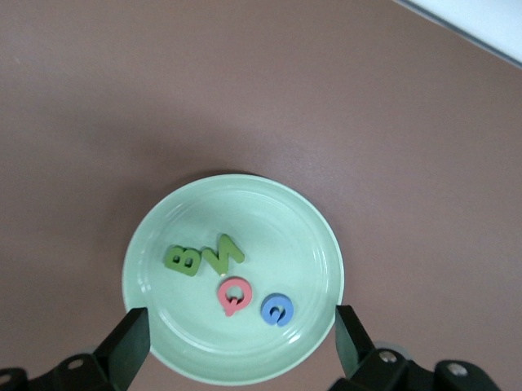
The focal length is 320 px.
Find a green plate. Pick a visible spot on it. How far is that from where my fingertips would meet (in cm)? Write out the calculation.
Where the fingertips would meet: at (242, 311), depth ≈ 16.4 cm
Green plate: at (287, 242), depth ≈ 29.9 cm
Ahead = object depth - fingertip depth = 29.9 - 16.4 = 13.5 cm
Right of the fingertips ≈ 3.4 cm
Down from the fingertips ≈ -1.7 cm
Straight-line distance = √(ahead² + right² + down²) = √(13.5² + 3.4² + (-1.7)²) = 14.0 cm
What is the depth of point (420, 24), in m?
0.288
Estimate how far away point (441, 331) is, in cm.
32.8
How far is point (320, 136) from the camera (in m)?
0.295
